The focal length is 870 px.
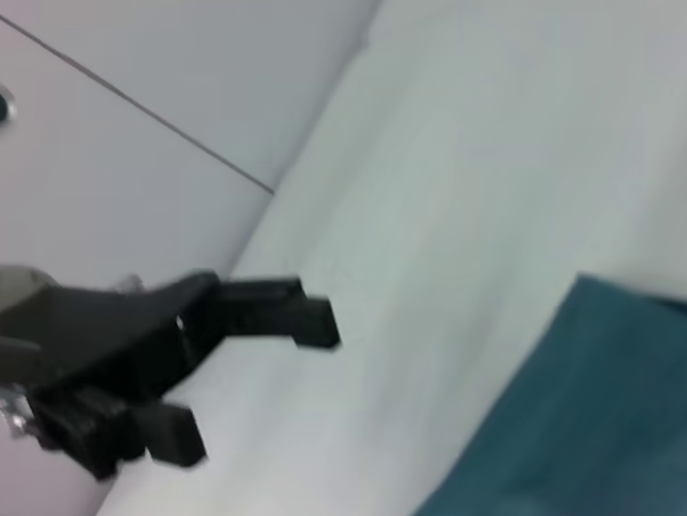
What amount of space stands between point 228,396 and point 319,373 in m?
0.149

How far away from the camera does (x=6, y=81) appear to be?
805mm

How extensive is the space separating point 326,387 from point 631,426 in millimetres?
276

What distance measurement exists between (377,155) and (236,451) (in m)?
0.261

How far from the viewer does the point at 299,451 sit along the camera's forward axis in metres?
0.573

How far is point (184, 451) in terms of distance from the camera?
30.6cm

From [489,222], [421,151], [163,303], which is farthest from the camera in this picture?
[421,151]

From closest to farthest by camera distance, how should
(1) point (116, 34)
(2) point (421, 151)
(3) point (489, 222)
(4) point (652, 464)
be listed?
(4) point (652, 464) < (3) point (489, 222) < (2) point (421, 151) < (1) point (116, 34)

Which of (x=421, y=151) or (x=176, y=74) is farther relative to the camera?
(x=176, y=74)

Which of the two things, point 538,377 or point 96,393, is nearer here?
point 96,393

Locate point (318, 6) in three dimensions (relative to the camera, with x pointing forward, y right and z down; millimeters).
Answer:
(929, -27, -266)

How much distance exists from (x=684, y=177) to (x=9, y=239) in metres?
0.622

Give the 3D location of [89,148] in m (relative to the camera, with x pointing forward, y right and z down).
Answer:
(0.841, -0.240, -0.104)

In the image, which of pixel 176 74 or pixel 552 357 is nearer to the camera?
pixel 552 357

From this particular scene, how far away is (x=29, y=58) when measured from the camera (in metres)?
0.811

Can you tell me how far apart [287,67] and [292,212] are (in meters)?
0.177

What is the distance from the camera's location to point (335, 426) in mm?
548

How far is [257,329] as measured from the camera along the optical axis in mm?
383

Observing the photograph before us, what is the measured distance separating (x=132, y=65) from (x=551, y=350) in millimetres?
582

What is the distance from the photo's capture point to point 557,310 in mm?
422

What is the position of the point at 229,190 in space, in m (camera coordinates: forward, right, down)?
(0.904, -0.117, -0.069)

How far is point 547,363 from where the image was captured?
1.334 ft

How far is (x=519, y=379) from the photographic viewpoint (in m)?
0.415
